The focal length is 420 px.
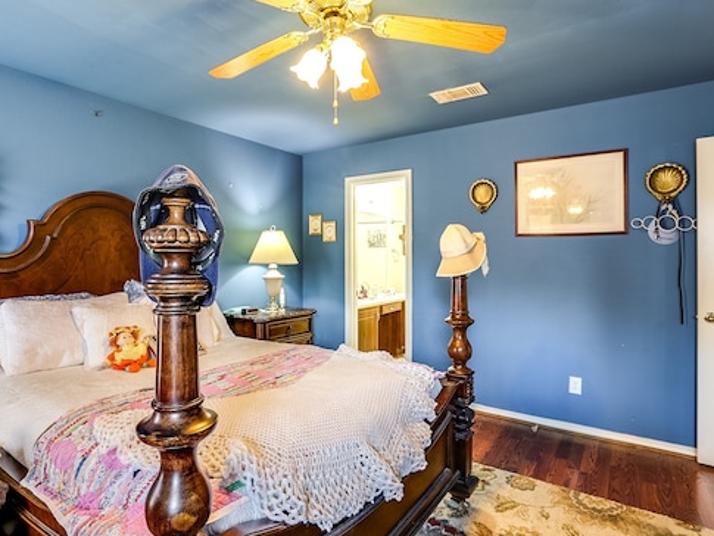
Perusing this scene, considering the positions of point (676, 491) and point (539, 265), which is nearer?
point (676, 491)

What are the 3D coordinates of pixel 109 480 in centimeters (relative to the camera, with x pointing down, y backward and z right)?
(60, -116, -70)

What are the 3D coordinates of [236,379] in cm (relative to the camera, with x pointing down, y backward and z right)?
(49, -186, -54)

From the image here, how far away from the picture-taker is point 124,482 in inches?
44.6

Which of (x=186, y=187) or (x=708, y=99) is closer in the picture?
(x=186, y=187)

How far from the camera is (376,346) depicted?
480 centimetres

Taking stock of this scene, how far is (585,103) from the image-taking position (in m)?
3.18

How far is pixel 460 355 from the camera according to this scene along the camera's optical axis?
2.33 m

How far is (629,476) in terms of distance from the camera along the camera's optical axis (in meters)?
2.61

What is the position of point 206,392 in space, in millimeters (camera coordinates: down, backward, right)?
(494, -1659, -600)

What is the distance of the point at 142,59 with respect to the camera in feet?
7.70

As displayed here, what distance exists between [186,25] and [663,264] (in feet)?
10.8

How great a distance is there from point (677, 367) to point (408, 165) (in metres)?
2.57

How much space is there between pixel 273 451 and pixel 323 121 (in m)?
2.85

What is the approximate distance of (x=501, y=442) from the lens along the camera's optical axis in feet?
10.1

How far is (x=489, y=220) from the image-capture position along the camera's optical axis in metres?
3.59

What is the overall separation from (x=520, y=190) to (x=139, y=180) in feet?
9.77

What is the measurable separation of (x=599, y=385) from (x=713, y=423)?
64 centimetres

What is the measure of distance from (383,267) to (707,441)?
383cm

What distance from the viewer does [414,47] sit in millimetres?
2262

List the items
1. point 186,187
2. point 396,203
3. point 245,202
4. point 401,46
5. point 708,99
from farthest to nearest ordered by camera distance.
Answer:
point 396,203 → point 245,202 → point 708,99 → point 401,46 → point 186,187

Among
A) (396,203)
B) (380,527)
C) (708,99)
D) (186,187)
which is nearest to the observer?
(186,187)

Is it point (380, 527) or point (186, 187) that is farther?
point (380, 527)
